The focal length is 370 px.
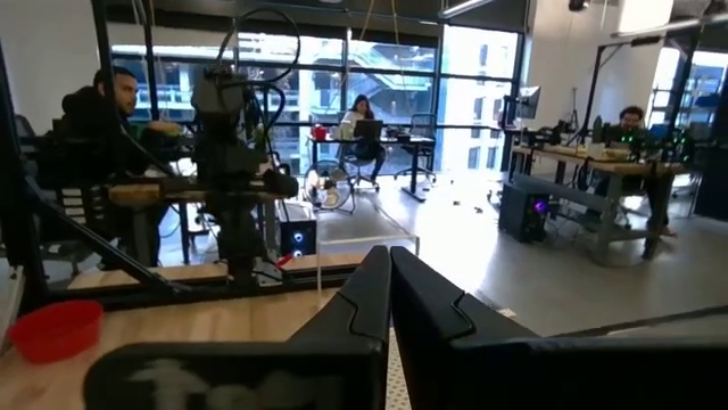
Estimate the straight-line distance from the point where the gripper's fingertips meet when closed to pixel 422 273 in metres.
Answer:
0.022

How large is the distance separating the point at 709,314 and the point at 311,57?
4433 millimetres

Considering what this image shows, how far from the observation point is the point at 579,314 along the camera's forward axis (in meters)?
2.371

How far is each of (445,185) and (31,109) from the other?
4.670m

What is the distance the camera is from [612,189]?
10.312 ft

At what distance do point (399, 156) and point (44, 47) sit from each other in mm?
3859

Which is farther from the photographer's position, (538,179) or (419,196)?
(419,196)

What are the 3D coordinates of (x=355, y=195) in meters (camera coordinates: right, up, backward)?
(-0.078, 0.100, -4.725)

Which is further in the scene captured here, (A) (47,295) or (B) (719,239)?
(B) (719,239)

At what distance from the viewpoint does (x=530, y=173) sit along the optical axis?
151.71 inches

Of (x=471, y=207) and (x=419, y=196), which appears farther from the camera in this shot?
(x=419, y=196)

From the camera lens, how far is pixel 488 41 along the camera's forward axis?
502.0 centimetres

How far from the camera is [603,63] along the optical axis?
177.81 inches

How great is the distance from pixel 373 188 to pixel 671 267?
328.8cm

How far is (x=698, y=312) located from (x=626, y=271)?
0.598 m

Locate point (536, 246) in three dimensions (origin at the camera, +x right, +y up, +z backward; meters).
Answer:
(1.640, -0.407, -3.465)

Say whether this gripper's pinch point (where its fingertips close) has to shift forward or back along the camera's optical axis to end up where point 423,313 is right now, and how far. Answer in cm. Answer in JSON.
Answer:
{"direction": "back", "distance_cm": 3.5}

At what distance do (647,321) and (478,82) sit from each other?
145.25 inches

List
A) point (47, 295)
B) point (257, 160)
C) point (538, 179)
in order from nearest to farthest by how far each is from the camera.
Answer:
1. point (257, 160)
2. point (47, 295)
3. point (538, 179)

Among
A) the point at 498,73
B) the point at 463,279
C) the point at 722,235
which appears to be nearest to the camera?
the point at 463,279

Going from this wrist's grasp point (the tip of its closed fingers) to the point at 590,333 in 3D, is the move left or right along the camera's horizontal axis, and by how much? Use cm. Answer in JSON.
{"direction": "right", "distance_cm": 135.0}

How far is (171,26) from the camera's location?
4.105m

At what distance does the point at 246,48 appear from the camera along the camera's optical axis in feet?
14.429

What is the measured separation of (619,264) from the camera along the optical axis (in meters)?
3.165

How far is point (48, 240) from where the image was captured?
2.134 ft

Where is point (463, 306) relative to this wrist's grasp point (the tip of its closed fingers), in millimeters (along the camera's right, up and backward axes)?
(9, -1, 38)

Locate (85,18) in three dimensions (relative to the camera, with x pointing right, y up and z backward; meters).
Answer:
(-2.437, 1.627, -3.242)
